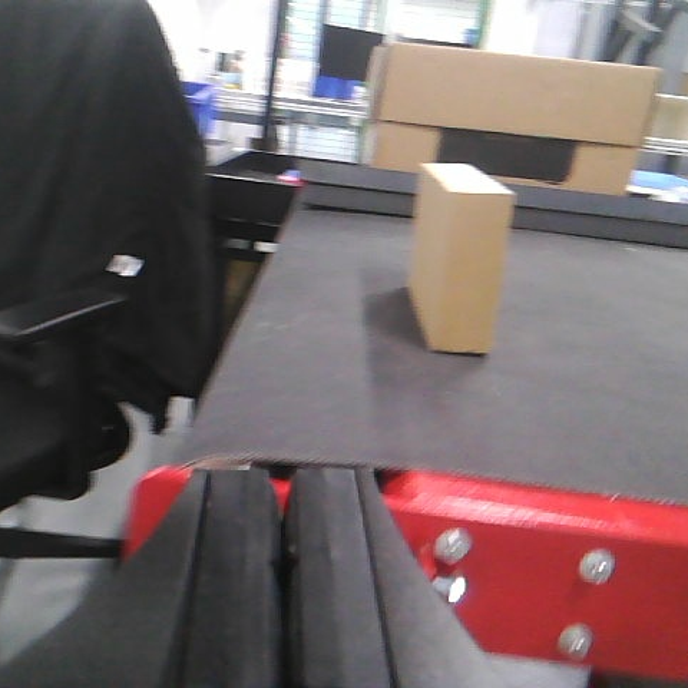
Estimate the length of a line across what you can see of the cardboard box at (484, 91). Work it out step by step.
Real size ≈ 48.6 cm
Edge pixels: (373, 80), (651, 108)
Size in pixels = √((651 − 373)² + (108 − 80)²) = 279 px
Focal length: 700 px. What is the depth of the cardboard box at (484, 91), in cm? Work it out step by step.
Distance = focal length × real size ÷ size in pixels = 700 × 48.6 ÷ 279 = 121.9 cm
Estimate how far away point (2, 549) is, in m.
1.237
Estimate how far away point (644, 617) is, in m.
0.360
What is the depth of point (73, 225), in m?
1.144
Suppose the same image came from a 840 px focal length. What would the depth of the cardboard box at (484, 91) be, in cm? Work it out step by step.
Distance = focal length × real size ÷ size in pixels = 840 × 48.6 ÷ 279 = 146.3 cm
